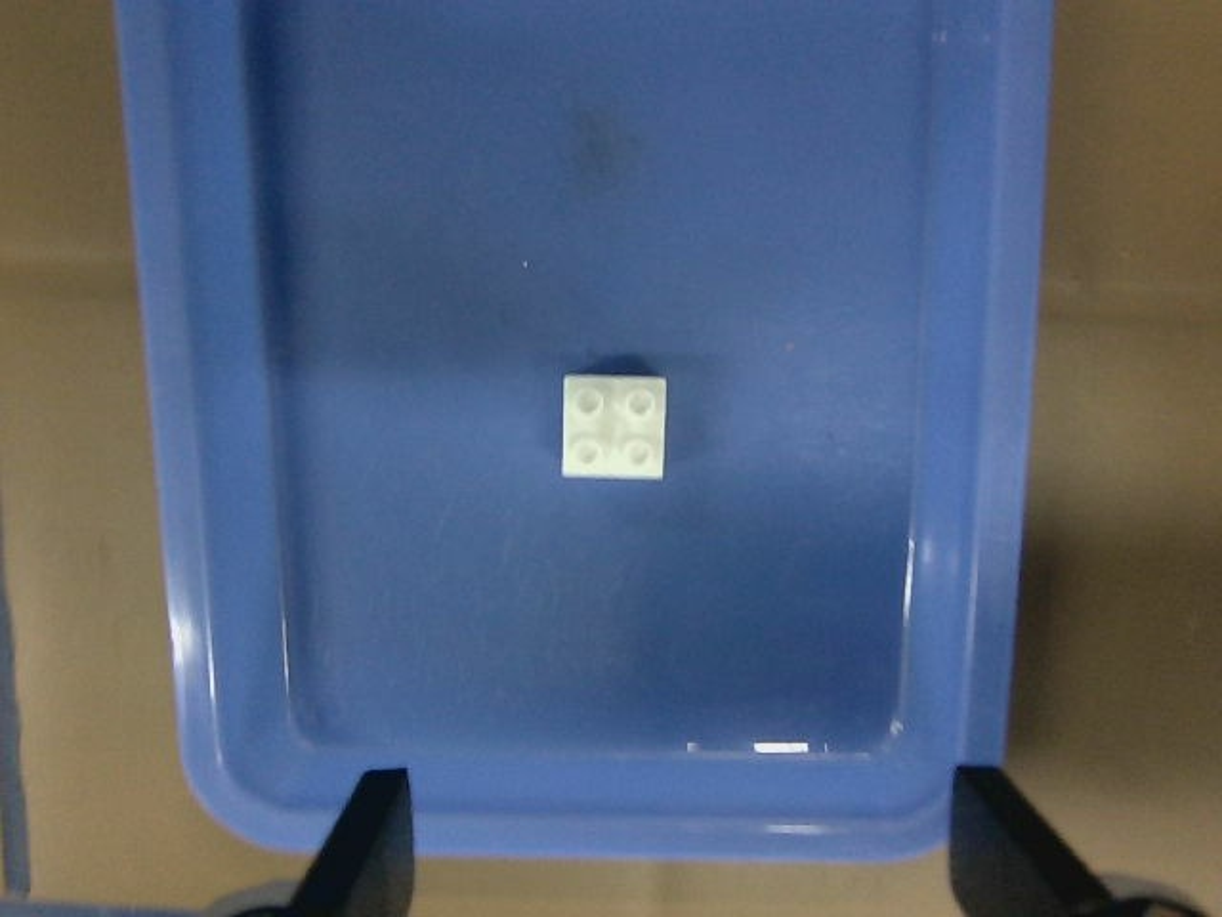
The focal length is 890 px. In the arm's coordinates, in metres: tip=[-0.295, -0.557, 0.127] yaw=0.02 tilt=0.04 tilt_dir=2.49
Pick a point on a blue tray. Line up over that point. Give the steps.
Blue tray: pixel (417, 211)
Where the gripper would land: (669, 591)
Offset right in the picture ≈ -0.079 m
Offset up in the picture ≈ 0.130 m
Picture right, in the arm's axes = (cos(yaw), sin(yaw)) = (cos(0.02), sin(0.02)) = (1.000, 0.020)
Picture up, in the arm's axes = (-sin(yaw), cos(yaw)) = (-0.020, 1.000)
Move = offset right × picture right + offset up × picture up = -0.079 × (1.000, 0.020) + 0.130 × (-0.020, 1.000) = (-0.082, 0.128) m
Target = tip + move = (-0.295, -0.557) + (-0.082, 0.128) = (-0.377, -0.429) m
Distance to move = √((-0.082)² + 0.128²) = 0.152 m
Already lined up (within 0.02 m)? 0.152 ≥ 0.02, so no
